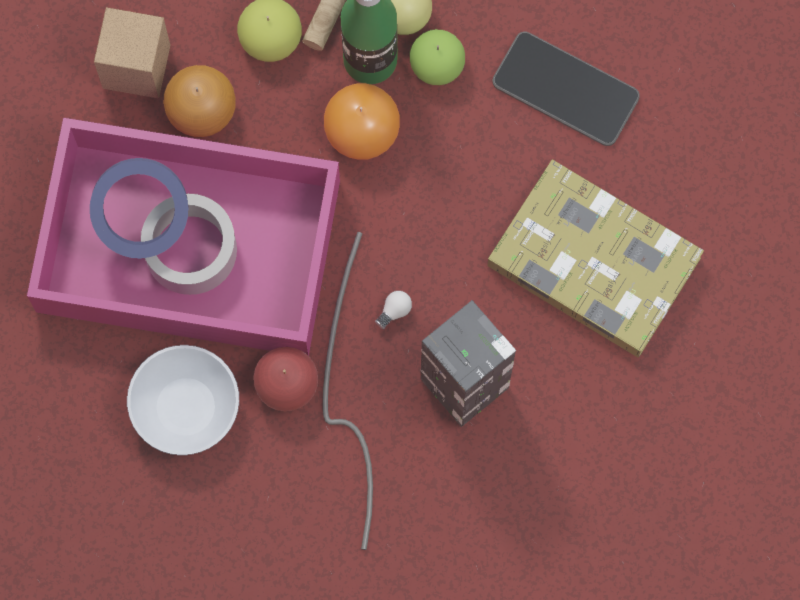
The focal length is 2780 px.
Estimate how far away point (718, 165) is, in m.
3.056
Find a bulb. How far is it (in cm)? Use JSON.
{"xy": [394, 308], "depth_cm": 299.1}
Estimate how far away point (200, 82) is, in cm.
300.3
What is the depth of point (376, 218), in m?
3.041
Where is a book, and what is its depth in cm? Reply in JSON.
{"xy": [595, 258], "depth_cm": 299.7}
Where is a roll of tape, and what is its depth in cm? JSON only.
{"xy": [205, 275], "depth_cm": 297.4}
